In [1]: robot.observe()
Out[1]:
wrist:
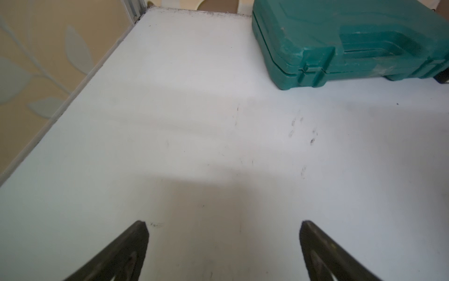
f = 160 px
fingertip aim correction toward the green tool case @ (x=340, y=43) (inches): right 5, up 4
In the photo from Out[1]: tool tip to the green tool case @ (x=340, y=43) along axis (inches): 6
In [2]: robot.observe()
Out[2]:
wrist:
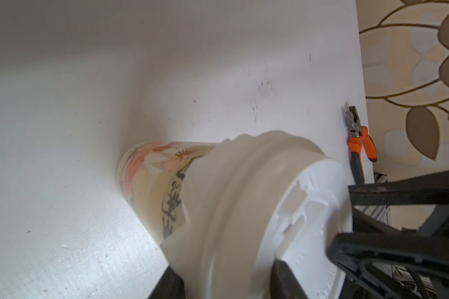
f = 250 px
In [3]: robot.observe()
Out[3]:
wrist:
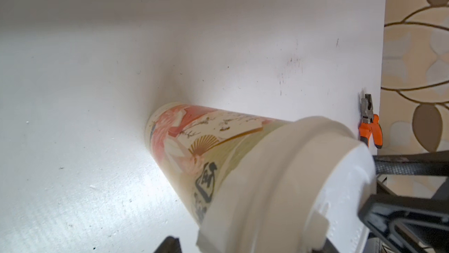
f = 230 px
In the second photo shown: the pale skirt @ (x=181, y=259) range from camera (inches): 3
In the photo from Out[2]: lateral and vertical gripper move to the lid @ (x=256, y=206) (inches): right 0, up 1
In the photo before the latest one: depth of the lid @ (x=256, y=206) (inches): 3
